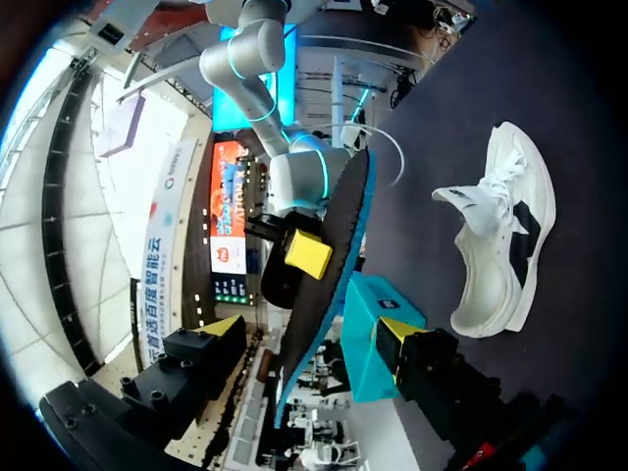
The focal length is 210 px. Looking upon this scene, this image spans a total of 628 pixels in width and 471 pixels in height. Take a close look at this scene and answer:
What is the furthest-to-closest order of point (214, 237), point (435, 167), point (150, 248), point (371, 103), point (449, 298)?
point (214, 237) > point (150, 248) > point (371, 103) > point (435, 167) > point (449, 298)

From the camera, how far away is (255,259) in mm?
6753

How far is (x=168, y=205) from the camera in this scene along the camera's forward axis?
4.784 metres

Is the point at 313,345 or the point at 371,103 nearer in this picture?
the point at 313,345

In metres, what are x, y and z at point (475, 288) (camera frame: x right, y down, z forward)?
(0.219, 0.065, 0.209)

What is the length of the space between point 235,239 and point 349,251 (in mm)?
6924

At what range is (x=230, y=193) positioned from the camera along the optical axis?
628.3cm

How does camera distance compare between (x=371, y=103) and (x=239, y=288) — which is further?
(x=239, y=288)

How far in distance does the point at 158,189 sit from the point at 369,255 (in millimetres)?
6224

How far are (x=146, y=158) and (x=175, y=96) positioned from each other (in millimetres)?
1749

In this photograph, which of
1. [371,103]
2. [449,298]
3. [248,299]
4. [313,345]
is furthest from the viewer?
[248,299]

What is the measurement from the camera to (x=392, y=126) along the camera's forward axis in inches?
25.78

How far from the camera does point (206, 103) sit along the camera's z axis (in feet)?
10.036

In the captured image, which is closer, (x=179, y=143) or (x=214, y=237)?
(x=179, y=143)

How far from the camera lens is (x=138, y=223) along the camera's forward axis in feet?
13.937

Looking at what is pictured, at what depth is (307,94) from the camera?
3.473m

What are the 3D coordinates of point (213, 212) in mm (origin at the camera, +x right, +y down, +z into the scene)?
(-3277, -938, 6321)

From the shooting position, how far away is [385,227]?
0.783 meters

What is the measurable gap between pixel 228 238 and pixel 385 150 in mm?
6527

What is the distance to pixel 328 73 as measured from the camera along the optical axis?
2.749m

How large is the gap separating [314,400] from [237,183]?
7.025 metres

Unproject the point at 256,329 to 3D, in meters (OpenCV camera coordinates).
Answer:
(-2.133, 3.411, 7.293)

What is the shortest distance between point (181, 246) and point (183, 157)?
2576 millimetres
